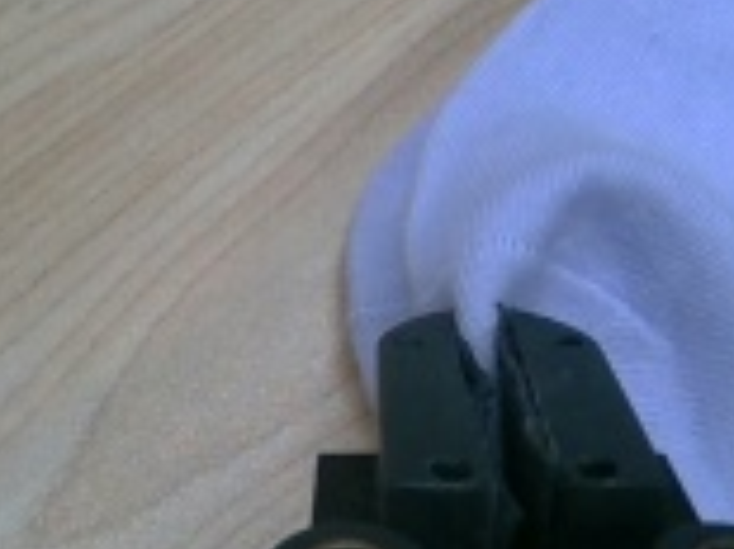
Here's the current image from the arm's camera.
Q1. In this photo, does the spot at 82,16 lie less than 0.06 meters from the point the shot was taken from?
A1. no

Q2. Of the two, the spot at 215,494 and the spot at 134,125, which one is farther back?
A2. The farther one is the spot at 134,125.

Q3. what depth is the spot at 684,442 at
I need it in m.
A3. Roughly 0.119 meters from the viewpoint.

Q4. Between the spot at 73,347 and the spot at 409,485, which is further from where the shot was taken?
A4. Farther: the spot at 73,347

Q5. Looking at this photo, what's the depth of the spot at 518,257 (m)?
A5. 0.110 meters or so.

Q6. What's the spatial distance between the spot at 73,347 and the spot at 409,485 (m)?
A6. Looks like 0.067 meters.

